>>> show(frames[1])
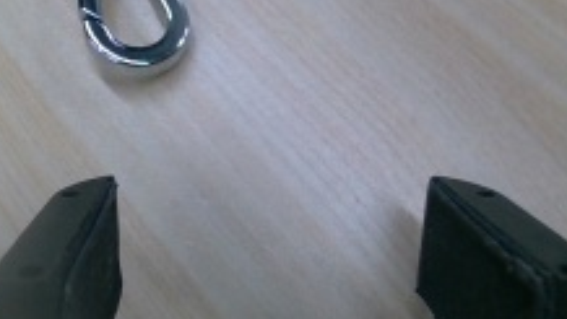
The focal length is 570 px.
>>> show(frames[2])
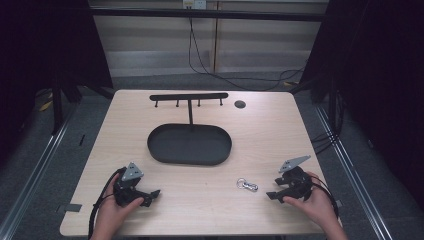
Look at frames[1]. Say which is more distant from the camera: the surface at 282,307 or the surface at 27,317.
The surface at 282,307.
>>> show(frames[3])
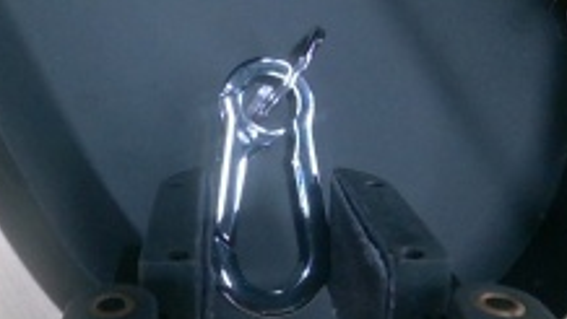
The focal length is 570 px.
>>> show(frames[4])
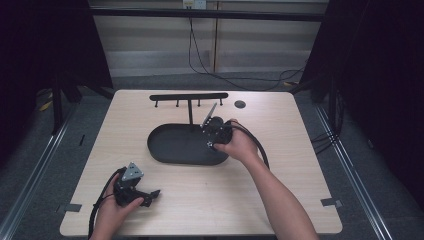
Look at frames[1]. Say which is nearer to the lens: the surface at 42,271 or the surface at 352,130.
The surface at 42,271.
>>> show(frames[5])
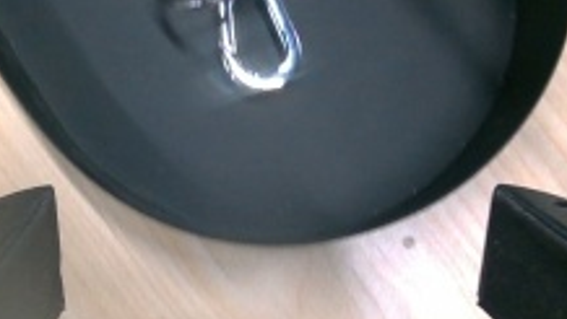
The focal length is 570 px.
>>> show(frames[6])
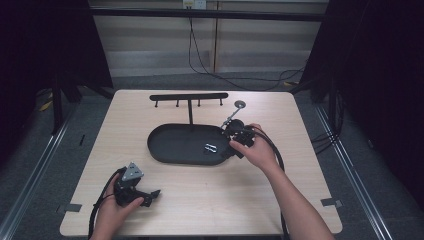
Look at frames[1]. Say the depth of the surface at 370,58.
0.131m.
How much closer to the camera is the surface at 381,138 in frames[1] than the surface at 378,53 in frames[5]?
0.051m.
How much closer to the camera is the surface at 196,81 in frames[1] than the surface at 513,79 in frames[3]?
0.033m.
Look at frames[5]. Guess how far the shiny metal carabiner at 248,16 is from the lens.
0.174m.
